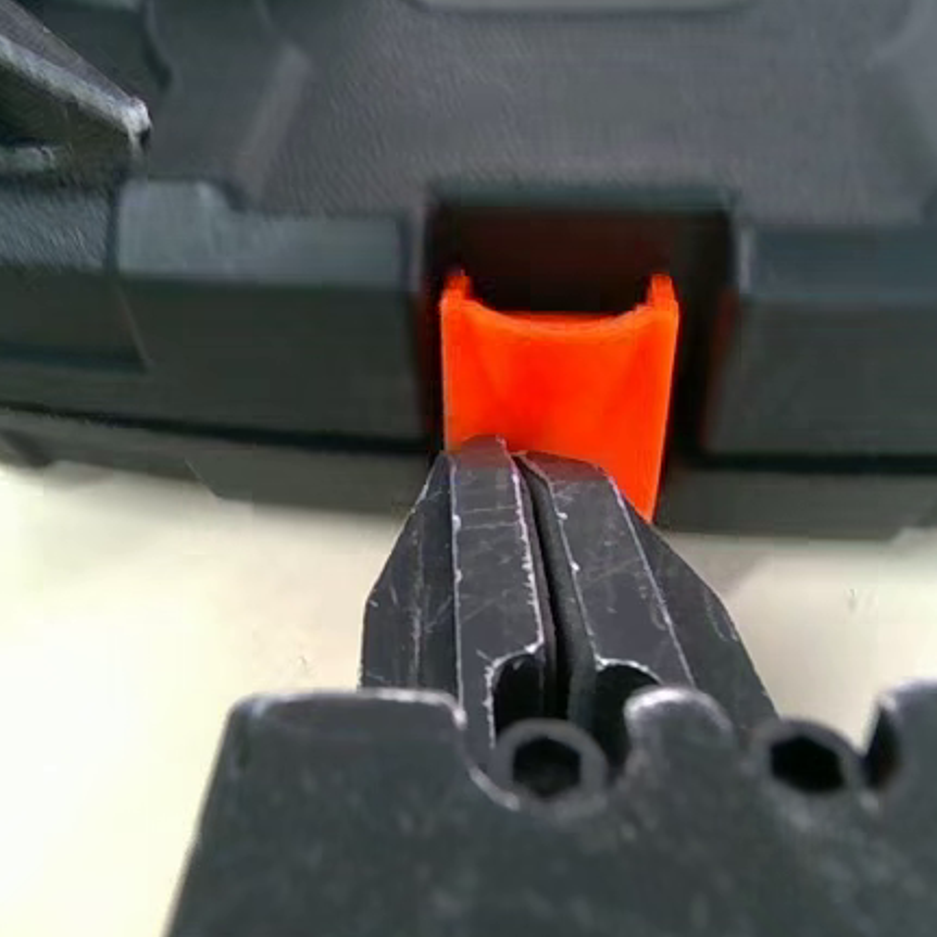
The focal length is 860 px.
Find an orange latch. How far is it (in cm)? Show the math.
Position in the image: (555, 383)
Edge pixels: (443, 393), (667, 395)
Span in pixels = √((667 - 443)² + (395 - 393)²) = 224 px
True span ≈ 2.7 cm
Depth = focal length × true span / span in pixels = 860 × 2.7 / 224 = 10.4 cm
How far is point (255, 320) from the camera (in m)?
0.108
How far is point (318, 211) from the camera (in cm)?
10.2
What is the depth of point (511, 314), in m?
0.108
